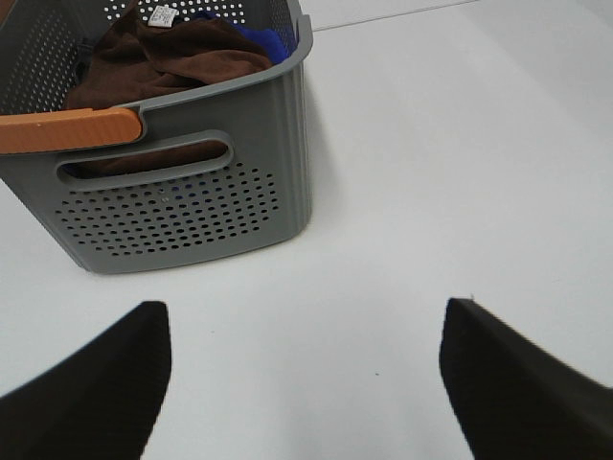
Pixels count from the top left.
To group a napkin with the dark-brown towel at (x=164, y=59), which side of the photo, right or left, should it be placed on? Left.
To turn away from the orange handle at (x=72, y=129), should the wrist camera pan left or right? Right.
Suppose the image is mirrored across its horizontal midline. Is the grey perforated basket at (x=192, y=205) then right or left of centre? Left.
